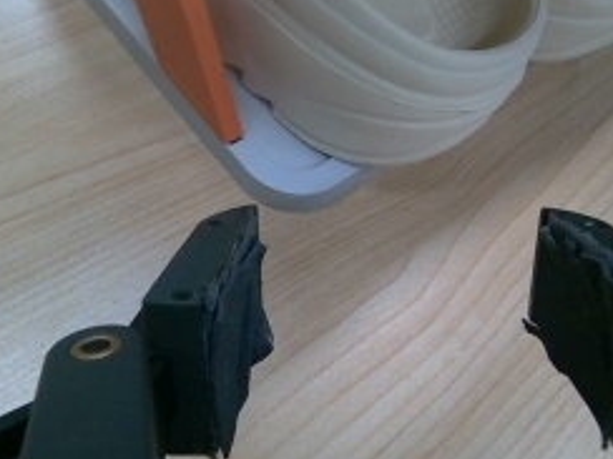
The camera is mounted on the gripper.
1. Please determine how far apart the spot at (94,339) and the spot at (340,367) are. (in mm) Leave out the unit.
105
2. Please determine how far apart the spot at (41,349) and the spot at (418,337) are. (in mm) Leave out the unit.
111
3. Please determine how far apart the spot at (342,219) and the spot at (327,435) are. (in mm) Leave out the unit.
71
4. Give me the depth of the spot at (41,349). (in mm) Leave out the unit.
152
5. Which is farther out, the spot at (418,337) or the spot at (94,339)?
spot at (418,337)
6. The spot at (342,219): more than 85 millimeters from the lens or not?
yep
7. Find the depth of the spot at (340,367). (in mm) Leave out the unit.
166
